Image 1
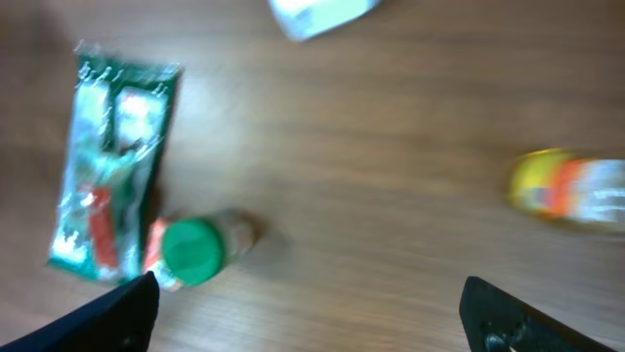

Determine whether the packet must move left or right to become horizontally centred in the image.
right
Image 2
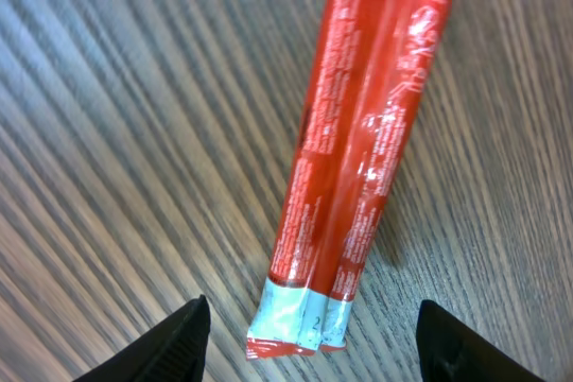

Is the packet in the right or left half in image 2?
right
